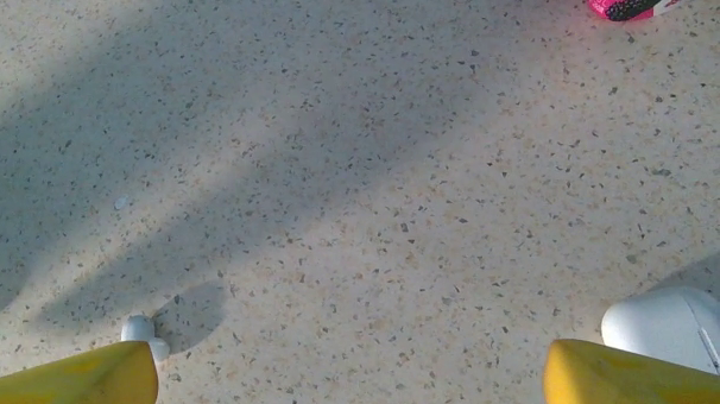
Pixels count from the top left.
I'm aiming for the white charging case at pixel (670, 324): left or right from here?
Right.
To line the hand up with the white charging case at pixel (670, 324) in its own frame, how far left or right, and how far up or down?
123 mm to the right, 50 mm down.
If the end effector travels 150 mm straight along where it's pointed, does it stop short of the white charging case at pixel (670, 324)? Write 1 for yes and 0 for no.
0
